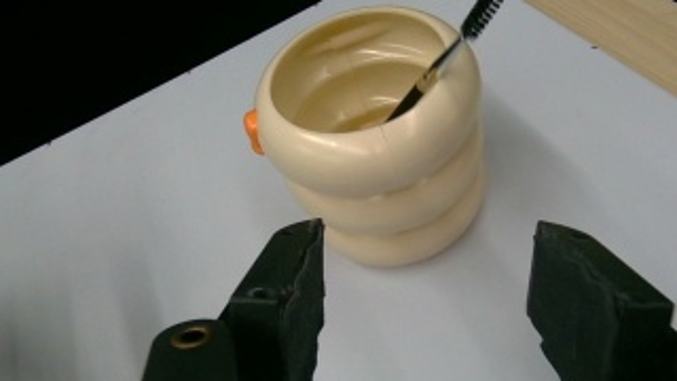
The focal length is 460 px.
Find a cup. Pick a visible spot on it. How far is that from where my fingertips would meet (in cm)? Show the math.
Where the fingertips would meet: pixel (418, 246), depth ≈ 11.2 cm
Cup: pixel (379, 134), depth ≈ 17.9 cm
Forward = object depth - fingertip depth = 17.9 - 11.2 = 6.7 cm
Right of the fingertips ≈ -1.0 cm
Down from the fingertips ≈ -4.0 cm
Distance = √(forward² + right² + down²) = √(6.7² + (-1.0)² + (-4.0)²) = 7.9 cm
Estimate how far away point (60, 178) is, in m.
0.355
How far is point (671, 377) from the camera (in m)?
0.068
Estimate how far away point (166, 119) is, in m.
0.368
